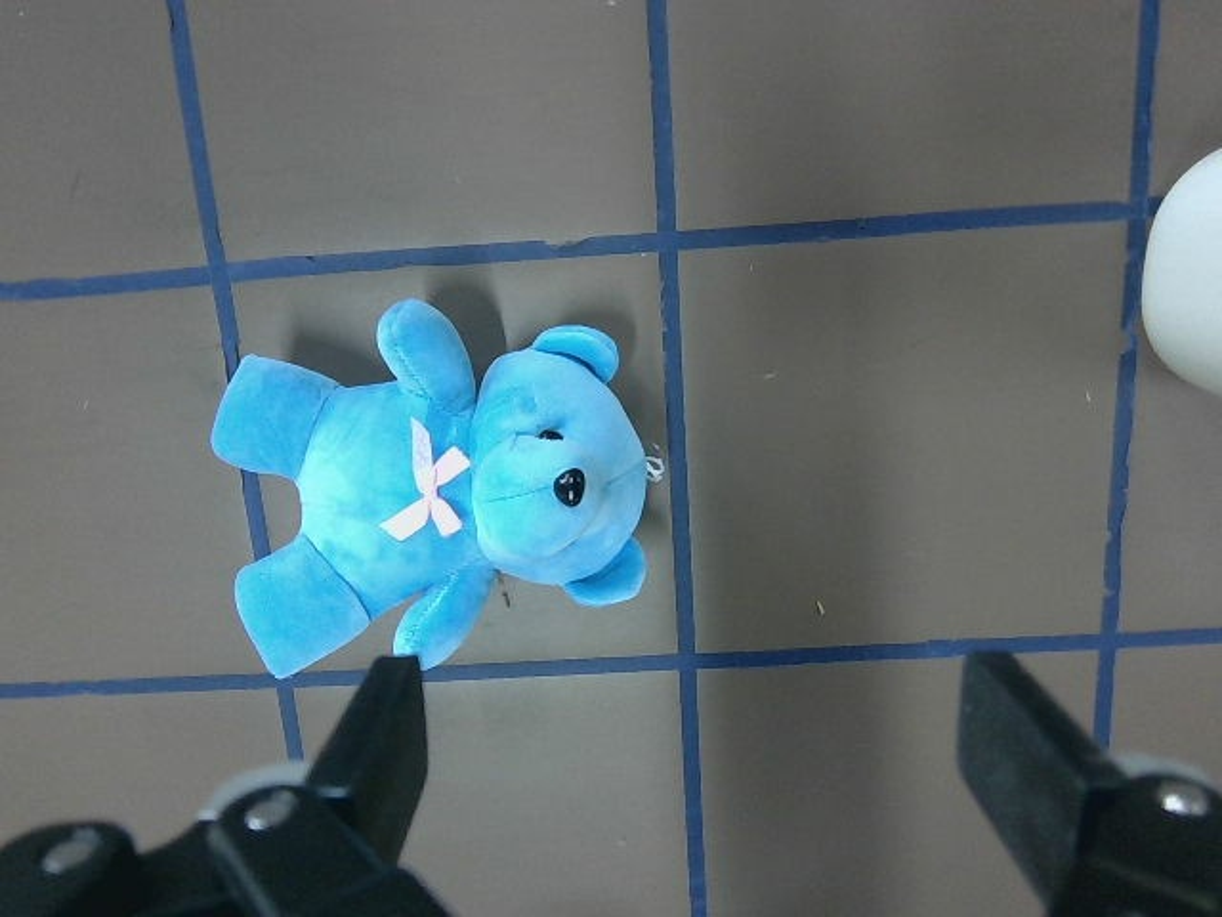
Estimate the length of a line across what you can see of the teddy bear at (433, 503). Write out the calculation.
Actual size ≈ 15.7 cm
Edges: (381, 317), (469, 629)
Apparent size = sqrt((469 - 381)^2 + (629 - 317)^2) = 324 px
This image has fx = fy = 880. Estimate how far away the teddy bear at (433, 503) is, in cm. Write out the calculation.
Depth = focal length * actual size / apparent size = 880 * 15.7 / 324 = 42.6 cm
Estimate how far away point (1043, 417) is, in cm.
46.7
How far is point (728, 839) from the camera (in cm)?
51.3
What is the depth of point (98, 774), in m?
0.519
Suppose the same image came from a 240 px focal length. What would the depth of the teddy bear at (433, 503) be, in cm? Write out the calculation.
Depth = focal length * actual size / apparent size = 240 * 15.7 / 324 = 11.6 cm
